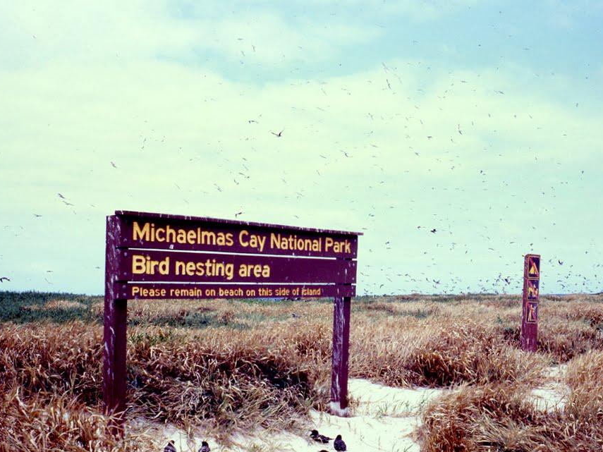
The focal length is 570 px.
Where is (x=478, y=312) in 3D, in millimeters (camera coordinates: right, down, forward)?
(5166, 2516, 16596)

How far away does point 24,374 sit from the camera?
538cm

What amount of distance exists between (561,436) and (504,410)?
0.66m

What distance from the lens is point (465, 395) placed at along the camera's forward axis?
19.1ft

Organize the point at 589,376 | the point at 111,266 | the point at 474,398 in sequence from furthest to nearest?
the point at 589,376 > the point at 474,398 > the point at 111,266

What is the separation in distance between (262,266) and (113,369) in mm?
1813

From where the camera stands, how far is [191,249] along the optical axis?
17.3ft

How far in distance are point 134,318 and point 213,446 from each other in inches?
340

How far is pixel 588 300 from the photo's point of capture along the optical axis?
943 inches

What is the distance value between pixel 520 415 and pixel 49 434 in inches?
171

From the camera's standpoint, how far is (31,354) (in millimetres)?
5720

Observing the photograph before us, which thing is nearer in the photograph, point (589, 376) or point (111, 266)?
point (111, 266)

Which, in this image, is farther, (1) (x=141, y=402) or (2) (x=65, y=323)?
(2) (x=65, y=323)

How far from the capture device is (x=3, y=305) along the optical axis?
45.4ft

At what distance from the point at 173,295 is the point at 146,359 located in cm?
138

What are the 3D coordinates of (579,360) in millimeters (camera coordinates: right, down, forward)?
(3906, 1896, 8006)

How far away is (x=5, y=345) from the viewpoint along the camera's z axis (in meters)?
5.95

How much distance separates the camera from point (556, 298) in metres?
25.5

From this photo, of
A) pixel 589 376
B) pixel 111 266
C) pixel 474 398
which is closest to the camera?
pixel 111 266

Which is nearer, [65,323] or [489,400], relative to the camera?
[489,400]

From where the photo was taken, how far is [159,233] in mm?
5035

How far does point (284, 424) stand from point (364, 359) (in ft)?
9.93

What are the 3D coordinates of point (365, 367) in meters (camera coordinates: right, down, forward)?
(0.94, 2.07, 8.32)
